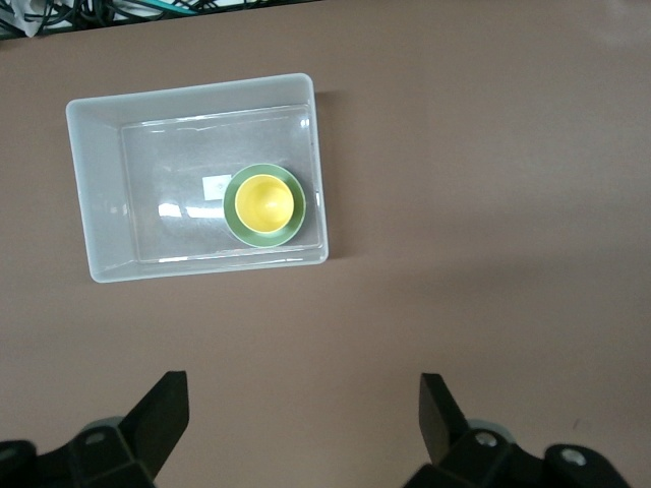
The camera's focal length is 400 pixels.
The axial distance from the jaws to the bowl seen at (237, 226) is 42 cm.
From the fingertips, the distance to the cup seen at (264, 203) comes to 44 cm.
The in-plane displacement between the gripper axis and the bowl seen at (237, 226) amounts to 12 cm to the left and 6 cm up.
